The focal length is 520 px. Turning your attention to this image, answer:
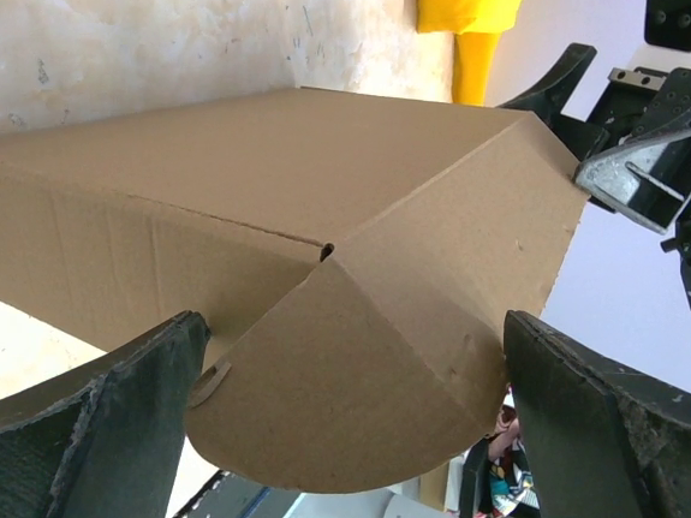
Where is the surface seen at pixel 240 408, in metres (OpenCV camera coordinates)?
(-0.027, 0.038, 0.133)

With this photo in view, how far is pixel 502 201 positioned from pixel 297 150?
0.275ft

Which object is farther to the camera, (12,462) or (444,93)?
(444,93)

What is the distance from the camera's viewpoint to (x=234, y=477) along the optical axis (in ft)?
1.439

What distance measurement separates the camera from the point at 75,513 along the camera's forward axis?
0.081 metres

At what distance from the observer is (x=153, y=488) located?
0.367ft

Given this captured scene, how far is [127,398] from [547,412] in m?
0.088

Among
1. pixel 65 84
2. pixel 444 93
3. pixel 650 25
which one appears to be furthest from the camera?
pixel 444 93

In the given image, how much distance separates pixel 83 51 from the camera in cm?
25.2

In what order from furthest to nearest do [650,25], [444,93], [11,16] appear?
[444,93] → [650,25] → [11,16]

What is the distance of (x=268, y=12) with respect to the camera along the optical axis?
0.366m

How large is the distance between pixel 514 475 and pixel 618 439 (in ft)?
3.013

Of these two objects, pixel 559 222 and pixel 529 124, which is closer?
pixel 559 222

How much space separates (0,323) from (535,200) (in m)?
0.253

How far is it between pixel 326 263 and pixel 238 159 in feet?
0.288

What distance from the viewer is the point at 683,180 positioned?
0.307m

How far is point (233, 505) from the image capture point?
0.442 meters

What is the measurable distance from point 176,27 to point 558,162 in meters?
0.231

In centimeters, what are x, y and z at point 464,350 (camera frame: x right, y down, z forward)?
(3.1, 2.4, 13.5)

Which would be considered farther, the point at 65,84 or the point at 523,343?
the point at 65,84

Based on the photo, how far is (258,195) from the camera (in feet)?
0.511

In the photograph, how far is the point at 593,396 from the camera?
93 mm

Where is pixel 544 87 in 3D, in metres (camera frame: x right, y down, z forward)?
(0.145, -0.125, 0.373)
